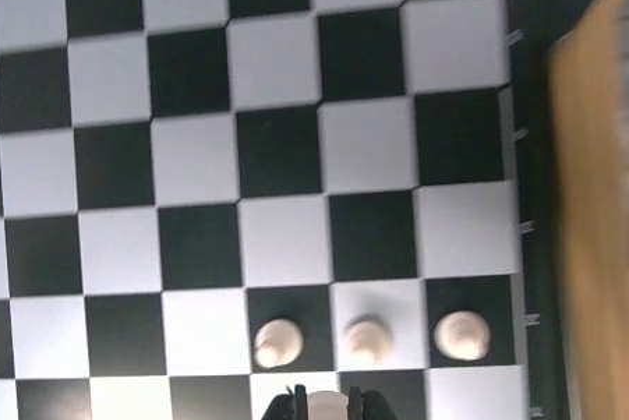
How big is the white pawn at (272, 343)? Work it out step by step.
Actual span: about 1.7 cm
Edges: (254, 343), (301, 343)
Apparent span = 301 - 254 = 47 px
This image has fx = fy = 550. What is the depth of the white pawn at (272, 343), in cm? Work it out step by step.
Depth = focal length * actual span / apparent span = 550 * 1.7 / 47 = 19.9 cm
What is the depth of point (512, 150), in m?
0.185
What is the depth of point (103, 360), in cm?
20.4
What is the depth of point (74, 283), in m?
0.205
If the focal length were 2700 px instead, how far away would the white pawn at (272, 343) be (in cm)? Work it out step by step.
Depth = focal length * actual span / apparent span = 2700 * 1.7 / 47 = 97.7 cm
